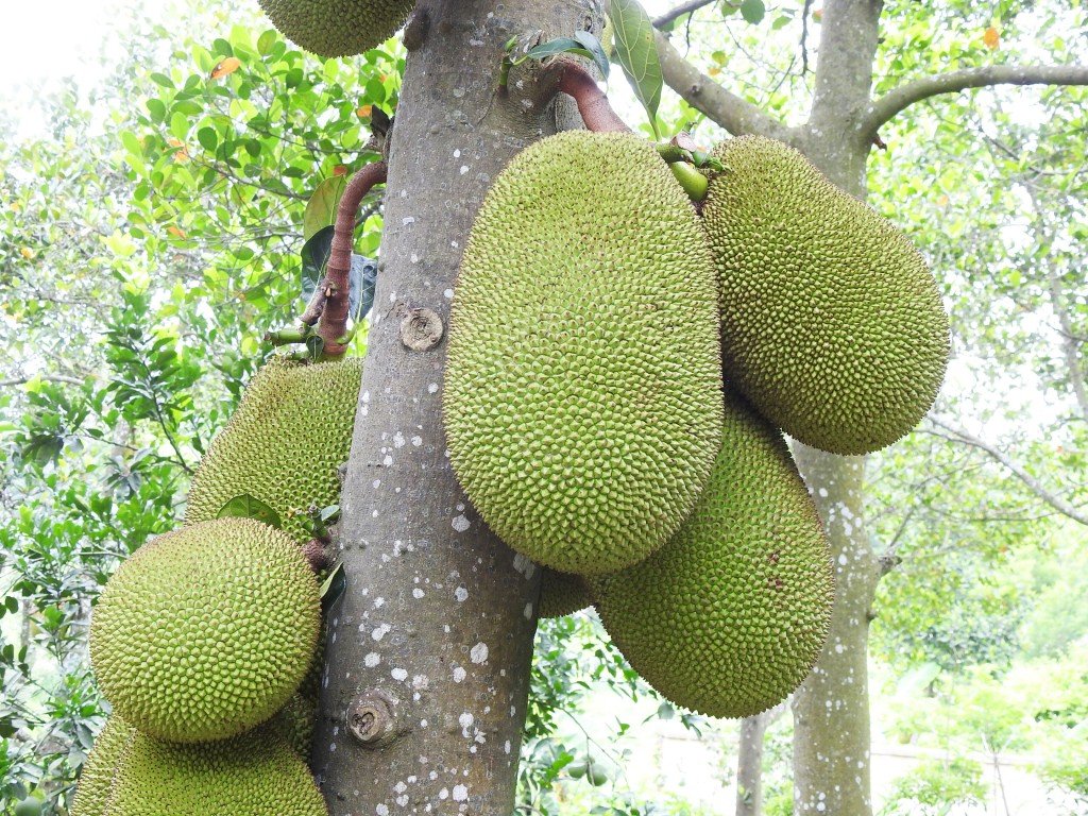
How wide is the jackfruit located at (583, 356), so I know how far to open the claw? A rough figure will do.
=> 0.2 m
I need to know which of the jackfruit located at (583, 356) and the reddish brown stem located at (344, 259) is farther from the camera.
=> the reddish brown stem
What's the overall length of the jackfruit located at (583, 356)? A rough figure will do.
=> 0.4 m
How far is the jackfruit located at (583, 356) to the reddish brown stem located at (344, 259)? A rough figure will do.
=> 0.4 m
